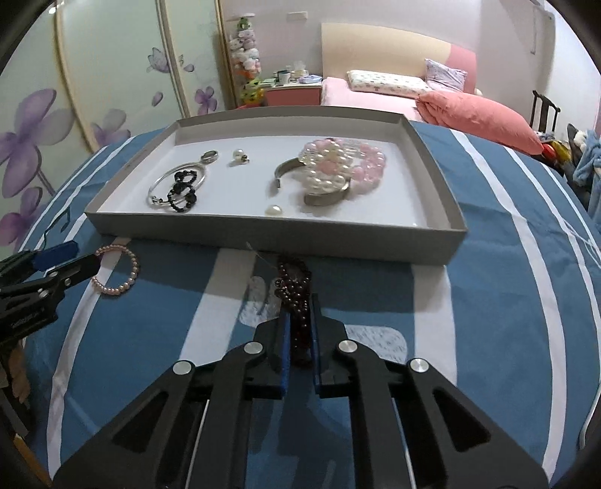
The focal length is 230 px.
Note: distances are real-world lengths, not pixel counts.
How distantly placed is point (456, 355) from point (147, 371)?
0.605ft

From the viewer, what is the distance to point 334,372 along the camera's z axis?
68 millimetres

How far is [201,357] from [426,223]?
0.181m

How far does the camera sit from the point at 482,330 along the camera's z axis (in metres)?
0.106

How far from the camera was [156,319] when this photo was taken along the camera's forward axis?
126 mm

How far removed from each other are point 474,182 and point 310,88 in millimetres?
1764

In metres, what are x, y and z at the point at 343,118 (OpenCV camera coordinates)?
(0.054, -0.158, 0.258)

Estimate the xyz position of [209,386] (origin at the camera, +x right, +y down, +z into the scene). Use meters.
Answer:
(-0.030, 0.047, 0.062)

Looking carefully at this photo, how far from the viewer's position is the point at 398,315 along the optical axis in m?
0.121

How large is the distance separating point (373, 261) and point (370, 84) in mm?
1726

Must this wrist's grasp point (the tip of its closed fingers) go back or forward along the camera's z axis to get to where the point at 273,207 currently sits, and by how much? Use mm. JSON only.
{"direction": "forward", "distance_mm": 40}

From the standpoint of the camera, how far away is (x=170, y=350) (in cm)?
11.3

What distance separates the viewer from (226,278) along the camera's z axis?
0.144 metres

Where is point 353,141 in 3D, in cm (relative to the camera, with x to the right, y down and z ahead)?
(5.9, -11.5, 23.7)

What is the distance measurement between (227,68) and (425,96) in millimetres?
1701

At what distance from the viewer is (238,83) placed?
1.708m

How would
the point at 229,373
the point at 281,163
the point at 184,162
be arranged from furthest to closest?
the point at 184,162 → the point at 281,163 → the point at 229,373

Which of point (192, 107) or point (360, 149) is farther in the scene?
point (192, 107)

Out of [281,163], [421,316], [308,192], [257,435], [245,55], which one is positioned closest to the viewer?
[257,435]

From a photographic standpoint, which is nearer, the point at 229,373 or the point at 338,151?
the point at 229,373

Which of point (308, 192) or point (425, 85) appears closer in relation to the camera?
point (308, 192)

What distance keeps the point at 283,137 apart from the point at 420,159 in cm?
16.2

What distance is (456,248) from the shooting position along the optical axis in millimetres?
121

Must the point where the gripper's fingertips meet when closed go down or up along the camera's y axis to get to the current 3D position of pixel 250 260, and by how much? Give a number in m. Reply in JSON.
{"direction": "up", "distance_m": 0.026}

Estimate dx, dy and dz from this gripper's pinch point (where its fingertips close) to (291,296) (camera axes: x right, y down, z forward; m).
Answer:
(-0.006, -0.008, -0.007)

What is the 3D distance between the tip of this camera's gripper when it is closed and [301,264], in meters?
0.027

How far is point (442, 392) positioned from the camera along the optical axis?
0.050 meters
